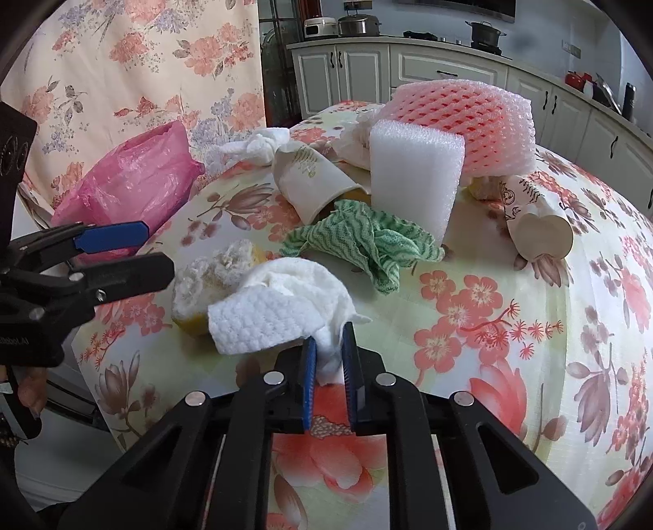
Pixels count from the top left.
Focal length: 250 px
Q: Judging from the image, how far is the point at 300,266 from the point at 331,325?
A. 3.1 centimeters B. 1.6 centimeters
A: A
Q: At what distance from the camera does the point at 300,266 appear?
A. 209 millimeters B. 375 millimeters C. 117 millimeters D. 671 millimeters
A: C
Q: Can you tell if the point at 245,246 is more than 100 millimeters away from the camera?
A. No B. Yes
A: B
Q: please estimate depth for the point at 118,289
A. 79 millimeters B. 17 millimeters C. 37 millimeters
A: A
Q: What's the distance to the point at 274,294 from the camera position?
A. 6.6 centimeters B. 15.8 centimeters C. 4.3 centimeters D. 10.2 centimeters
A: D
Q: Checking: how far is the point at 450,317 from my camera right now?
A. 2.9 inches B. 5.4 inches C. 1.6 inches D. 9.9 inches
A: B
